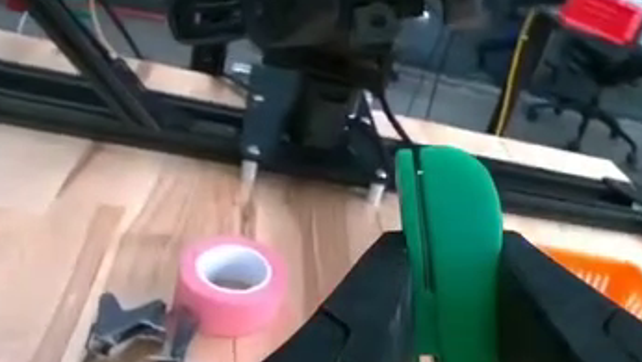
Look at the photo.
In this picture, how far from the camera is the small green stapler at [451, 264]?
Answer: Approximately 0.1 m.
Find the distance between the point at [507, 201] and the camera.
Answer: 0.5 m.
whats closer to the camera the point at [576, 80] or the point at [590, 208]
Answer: Closer: the point at [590, 208]
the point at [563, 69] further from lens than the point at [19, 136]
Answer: Yes
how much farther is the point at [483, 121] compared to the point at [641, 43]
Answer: Around 0.8 m, I think.
